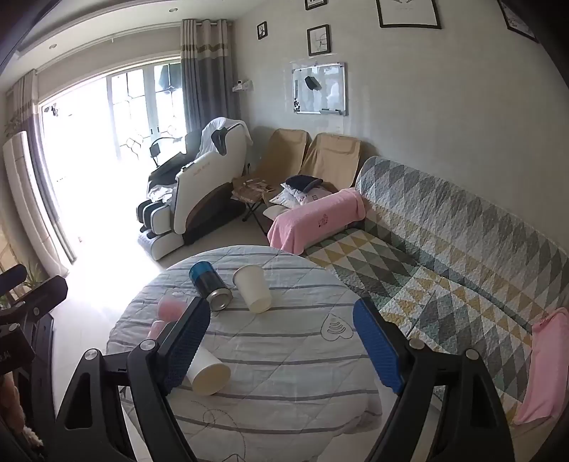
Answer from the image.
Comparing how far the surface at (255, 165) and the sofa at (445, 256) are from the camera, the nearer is the sofa at (445, 256).
